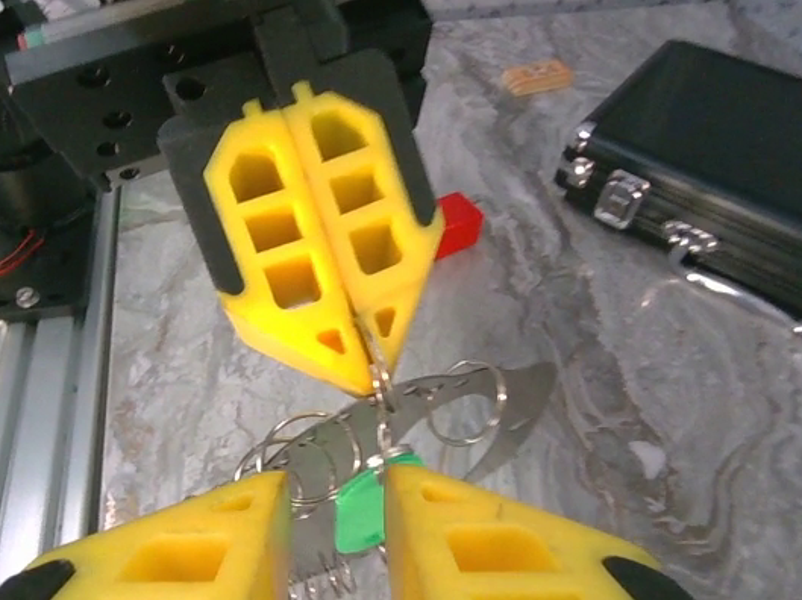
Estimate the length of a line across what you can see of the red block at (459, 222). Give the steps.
True span ≈ 4.0 cm
Edge pixels: (458, 250), (461, 194)
Apparent span = √((461 − 458)² + (250 − 194)²) = 56 px
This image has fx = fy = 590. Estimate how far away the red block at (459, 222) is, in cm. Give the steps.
Depth = focal length × true span / apparent span = 590 × 4.0 / 56 = 42.1 cm
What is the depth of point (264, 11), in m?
0.129
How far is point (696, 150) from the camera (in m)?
0.398
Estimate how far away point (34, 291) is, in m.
0.382
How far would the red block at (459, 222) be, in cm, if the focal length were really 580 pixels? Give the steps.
Depth = focal length × true span / apparent span = 580 × 4.0 / 56 = 41.4 cm
